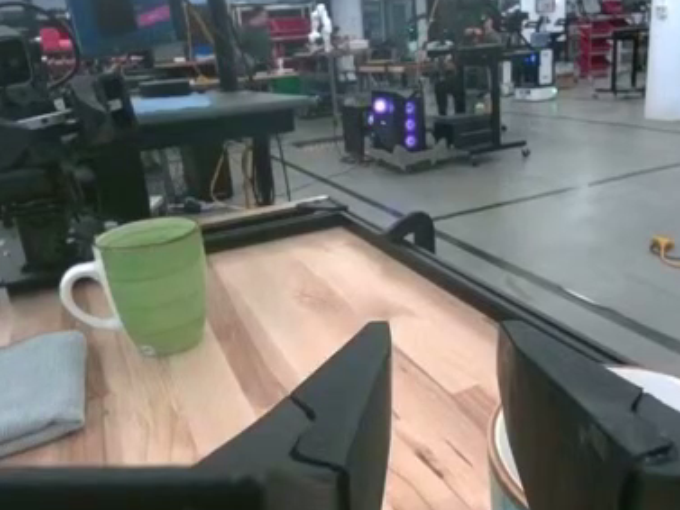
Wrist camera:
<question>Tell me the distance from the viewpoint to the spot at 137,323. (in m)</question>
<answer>Around 0.503 m</answer>
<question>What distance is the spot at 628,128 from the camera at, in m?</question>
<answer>Around 5.372 m</answer>
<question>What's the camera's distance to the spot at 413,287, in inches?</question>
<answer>Around 24.0 in</answer>
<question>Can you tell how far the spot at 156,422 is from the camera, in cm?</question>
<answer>Around 43.2 cm</answer>
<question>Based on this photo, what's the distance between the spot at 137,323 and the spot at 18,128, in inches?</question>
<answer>Around 7.3 in</answer>
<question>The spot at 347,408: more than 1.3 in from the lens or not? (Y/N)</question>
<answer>Y</answer>
